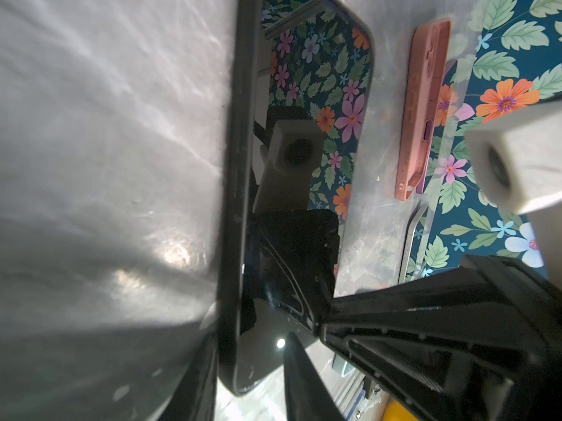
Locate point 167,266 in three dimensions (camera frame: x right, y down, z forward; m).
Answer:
(-0.036, 0.017, 0.070)

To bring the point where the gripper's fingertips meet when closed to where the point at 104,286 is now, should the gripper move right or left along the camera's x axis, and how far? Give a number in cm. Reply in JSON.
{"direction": "left", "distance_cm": 3.4}

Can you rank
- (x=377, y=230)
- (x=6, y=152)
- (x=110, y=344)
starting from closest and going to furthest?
(x=6, y=152) < (x=110, y=344) < (x=377, y=230)

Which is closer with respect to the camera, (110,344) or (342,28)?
(110,344)

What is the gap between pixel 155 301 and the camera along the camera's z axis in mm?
69

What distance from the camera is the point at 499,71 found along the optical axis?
55.5 centimetres

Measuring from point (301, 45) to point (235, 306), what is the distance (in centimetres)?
10.1

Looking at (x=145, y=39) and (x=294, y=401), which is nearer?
(x=145, y=39)

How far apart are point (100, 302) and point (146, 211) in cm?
2.5

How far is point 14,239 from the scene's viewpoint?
4.1 centimetres

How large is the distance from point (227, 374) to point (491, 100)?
2.392 ft

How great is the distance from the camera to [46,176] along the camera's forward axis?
0.142 feet

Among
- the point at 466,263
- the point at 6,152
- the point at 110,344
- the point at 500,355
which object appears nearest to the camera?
the point at 6,152

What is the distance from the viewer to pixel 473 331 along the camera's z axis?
104 millimetres

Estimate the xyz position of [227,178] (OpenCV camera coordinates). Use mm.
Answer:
(-20, -11, 82)

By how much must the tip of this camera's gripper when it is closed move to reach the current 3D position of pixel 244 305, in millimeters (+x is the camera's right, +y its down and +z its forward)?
(-3, -14, 5)

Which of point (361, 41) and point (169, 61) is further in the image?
point (361, 41)

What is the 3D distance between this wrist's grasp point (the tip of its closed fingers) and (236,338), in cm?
0.7

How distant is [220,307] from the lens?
9.3cm

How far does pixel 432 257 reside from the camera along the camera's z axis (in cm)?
67.4

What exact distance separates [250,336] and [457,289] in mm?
105

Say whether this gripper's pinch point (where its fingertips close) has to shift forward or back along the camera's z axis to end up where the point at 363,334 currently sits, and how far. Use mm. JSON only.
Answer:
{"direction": "forward", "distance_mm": 25}

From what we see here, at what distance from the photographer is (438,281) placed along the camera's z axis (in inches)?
5.47

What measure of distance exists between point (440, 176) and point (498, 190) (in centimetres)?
49.5

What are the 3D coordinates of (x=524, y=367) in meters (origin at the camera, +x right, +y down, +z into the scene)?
(0.083, 0.051, 0.092)

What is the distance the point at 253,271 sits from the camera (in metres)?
0.097

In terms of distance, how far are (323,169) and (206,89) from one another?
73 millimetres
